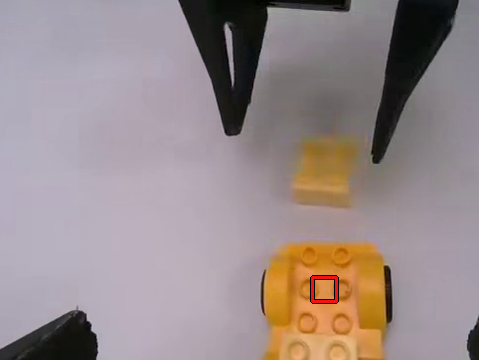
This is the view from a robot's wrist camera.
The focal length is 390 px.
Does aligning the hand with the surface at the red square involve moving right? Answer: yes
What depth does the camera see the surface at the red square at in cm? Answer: 18 cm
